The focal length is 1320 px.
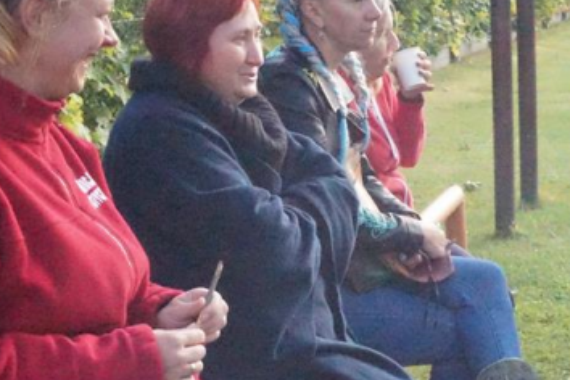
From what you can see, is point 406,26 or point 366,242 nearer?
point 366,242

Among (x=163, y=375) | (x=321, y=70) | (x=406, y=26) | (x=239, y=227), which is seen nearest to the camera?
(x=163, y=375)

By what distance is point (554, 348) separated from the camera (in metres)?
5.14

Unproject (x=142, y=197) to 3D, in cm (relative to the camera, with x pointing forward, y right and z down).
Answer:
(272, -29, 2)

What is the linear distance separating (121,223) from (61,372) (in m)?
0.39

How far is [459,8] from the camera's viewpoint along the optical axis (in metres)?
15.0

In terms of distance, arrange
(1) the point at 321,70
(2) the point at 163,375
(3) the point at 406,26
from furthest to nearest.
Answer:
(3) the point at 406,26, (1) the point at 321,70, (2) the point at 163,375

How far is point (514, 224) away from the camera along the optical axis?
23.8ft

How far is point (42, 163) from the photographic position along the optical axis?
6.96 ft

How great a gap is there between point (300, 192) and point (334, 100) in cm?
61

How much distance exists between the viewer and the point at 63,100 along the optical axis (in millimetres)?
2270

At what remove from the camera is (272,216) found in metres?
2.68

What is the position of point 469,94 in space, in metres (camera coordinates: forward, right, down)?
(13.56, 1.89, -0.99)

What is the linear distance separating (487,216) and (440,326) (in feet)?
13.9

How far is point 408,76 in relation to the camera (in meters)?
4.32

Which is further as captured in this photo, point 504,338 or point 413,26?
point 413,26

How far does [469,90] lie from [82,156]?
11762mm

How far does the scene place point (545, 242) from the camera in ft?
22.8

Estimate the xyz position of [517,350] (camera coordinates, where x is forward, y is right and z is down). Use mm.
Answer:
(3570, 635, 437)

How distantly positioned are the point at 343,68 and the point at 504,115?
3544 mm

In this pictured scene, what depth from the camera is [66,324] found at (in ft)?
6.84

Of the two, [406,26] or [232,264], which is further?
[406,26]

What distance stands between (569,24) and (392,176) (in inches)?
830
